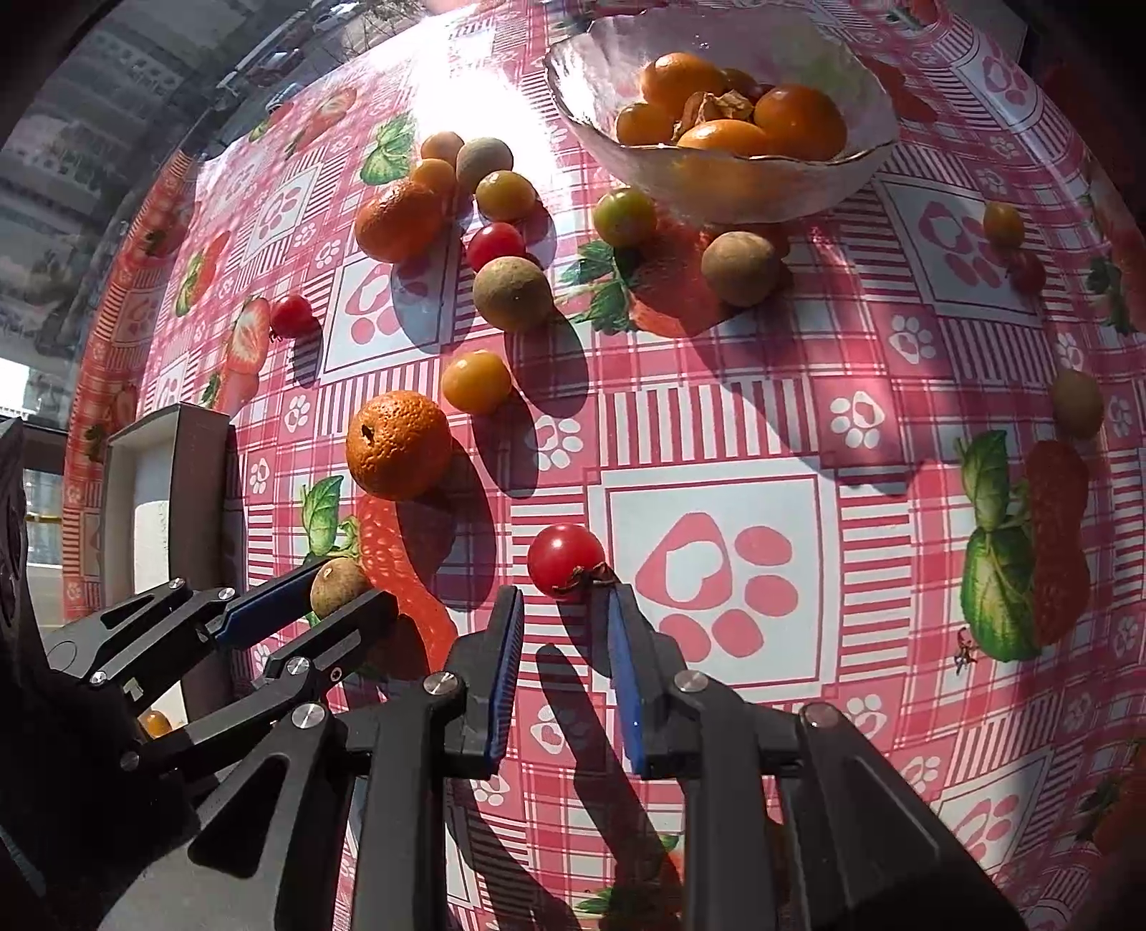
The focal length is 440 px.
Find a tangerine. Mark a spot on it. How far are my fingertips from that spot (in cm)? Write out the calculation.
Where the fingertips would meet: pixel (565, 610), depth ≈ 12.9 cm
Tangerine: pixel (400, 444), depth ≈ 12.5 cm
Ahead = object depth − fingertip depth = 12.5 − 12.9 = -0.4 cm
Right of the fingertips ≈ -4.9 cm
Down from the fingertips ≈ -5.0 cm
Total distance = √(ahead² + right² + down²) = √((-0.4)² + (-4.9)² + (-5.0)²) = 7.0 cm
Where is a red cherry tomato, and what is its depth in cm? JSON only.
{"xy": [495, 240], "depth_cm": 13.7}
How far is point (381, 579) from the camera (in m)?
0.155
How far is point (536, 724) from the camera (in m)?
0.130
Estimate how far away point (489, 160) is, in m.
0.143
